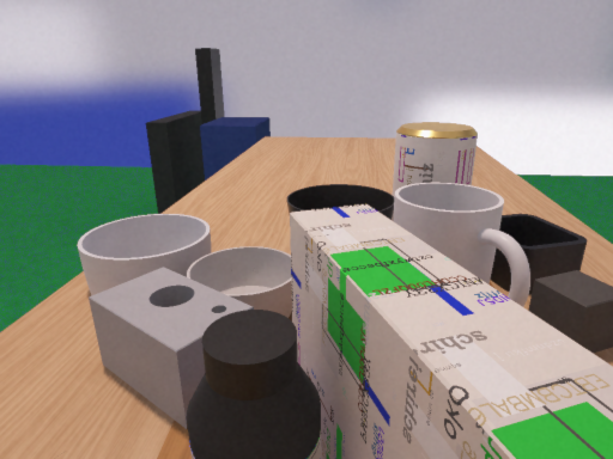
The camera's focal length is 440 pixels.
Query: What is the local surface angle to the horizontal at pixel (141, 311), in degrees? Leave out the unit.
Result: 0
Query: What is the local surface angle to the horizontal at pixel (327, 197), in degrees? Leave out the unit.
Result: 81
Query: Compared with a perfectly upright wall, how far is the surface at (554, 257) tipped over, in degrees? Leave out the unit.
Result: 0
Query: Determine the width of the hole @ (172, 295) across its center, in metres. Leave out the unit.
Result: 0.025
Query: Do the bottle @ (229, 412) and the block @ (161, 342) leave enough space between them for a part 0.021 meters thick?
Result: yes
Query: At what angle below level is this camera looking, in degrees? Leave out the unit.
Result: 21
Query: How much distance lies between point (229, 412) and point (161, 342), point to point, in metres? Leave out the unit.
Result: 0.093
